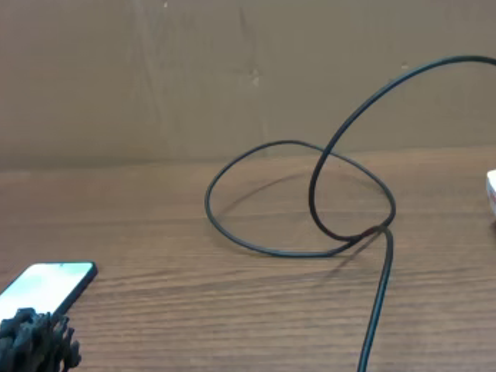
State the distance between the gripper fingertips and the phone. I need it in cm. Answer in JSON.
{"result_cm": 40.6}

